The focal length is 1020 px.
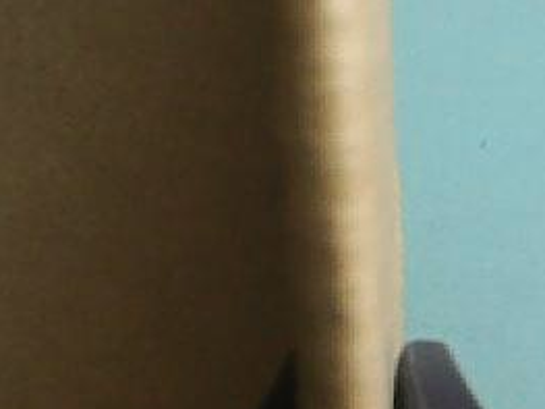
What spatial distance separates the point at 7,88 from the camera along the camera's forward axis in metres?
0.16

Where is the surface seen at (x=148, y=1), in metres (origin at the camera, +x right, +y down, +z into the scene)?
(-0.018, -0.030, 0.149)

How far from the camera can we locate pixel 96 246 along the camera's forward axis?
0.16 metres

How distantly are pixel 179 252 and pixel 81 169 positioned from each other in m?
0.02

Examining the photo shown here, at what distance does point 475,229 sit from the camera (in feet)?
1.48

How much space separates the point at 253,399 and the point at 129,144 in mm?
46

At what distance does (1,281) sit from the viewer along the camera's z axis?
0.546ft

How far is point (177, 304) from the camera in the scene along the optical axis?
163 millimetres

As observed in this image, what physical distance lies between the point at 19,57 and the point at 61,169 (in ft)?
0.06

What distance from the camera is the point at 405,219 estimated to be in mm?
445

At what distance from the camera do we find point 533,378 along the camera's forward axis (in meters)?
0.44

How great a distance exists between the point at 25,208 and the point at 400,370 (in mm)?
75

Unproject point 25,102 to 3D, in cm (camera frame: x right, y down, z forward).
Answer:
(-3.7, -1.5, 15.6)

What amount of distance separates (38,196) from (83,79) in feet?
0.07

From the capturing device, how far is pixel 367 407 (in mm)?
92

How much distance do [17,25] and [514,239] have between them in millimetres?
339

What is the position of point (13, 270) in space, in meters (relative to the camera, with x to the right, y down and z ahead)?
(-0.040, 0.010, 0.166)

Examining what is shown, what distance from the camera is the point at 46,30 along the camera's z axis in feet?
0.50
